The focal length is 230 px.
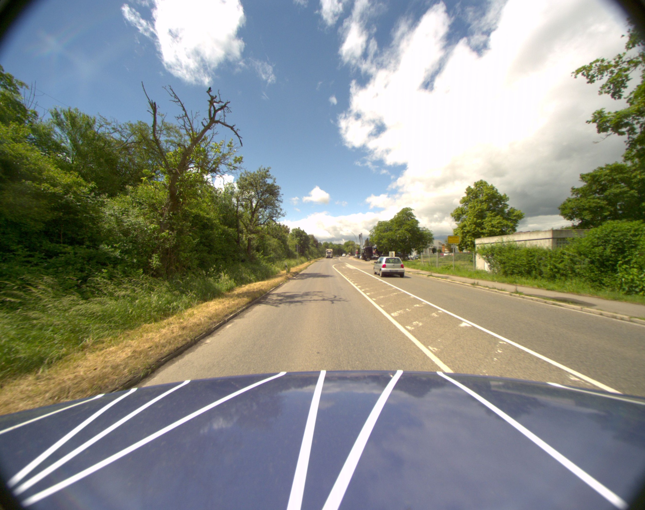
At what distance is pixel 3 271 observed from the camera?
16.8ft

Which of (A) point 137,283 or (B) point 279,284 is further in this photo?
(B) point 279,284

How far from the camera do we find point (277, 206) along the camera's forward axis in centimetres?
2013

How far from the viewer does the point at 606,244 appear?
8780 mm

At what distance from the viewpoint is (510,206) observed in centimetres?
3110

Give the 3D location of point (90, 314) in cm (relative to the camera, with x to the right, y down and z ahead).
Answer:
(-489, 118, 475)

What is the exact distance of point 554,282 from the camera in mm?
10977

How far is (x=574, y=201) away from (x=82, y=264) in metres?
40.0

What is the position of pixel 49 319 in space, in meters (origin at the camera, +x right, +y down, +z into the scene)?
(-5.24, 1.18, 4.32)

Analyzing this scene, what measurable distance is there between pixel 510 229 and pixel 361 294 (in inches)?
1225

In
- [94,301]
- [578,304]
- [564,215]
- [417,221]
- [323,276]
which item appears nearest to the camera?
[94,301]

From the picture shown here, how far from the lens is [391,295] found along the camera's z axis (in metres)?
9.13

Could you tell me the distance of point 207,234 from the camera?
40.5ft

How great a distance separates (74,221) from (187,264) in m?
3.33

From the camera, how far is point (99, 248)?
7038 millimetres

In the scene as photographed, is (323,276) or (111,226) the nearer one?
(111,226)

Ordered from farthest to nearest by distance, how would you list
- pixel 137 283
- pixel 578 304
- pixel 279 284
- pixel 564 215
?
pixel 564 215 > pixel 279 284 > pixel 578 304 > pixel 137 283

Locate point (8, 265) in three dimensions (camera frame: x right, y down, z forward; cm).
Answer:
(-842, 21, 605)

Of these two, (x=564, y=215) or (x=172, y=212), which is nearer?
(x=172, y=212)

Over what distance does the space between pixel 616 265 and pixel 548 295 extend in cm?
250

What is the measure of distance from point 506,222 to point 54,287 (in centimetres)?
3728

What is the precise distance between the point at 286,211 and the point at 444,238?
204 feet

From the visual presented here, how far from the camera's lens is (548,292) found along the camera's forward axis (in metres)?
9.45
